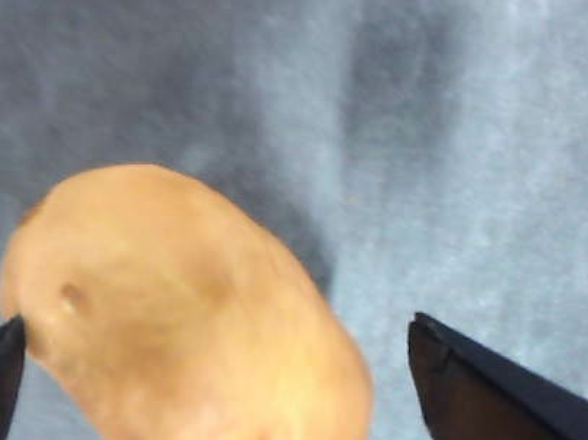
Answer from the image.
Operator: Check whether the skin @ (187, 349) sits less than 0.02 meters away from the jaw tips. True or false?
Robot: True
